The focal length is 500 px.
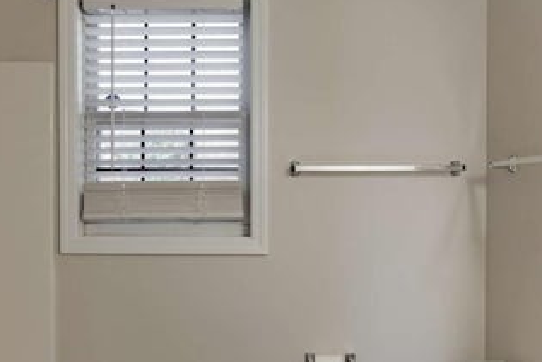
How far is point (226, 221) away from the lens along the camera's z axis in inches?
75.7

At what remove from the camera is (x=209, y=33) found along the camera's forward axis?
6.34ft

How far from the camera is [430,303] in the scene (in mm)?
1921

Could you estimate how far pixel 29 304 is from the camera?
180 centimetres

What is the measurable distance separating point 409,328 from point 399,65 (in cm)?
98

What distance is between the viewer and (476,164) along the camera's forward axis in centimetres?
194

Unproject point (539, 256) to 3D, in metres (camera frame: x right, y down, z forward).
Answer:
(0.82, 0.24, 1.61)

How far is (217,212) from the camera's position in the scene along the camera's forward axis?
189 centimetres

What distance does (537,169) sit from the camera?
1.62 m

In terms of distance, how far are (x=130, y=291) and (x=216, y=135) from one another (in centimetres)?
67

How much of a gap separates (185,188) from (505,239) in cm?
115

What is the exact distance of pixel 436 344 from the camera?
1.92 meters

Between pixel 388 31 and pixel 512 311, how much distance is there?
1.08 meters

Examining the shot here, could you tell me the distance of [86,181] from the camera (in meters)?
1.89

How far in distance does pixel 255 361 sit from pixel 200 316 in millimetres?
262

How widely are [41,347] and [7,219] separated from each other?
49 cm

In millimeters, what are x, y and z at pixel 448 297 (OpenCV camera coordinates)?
(656, 439, 1927)

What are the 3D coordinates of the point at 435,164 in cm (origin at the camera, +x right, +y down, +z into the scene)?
(59, -6, 190)
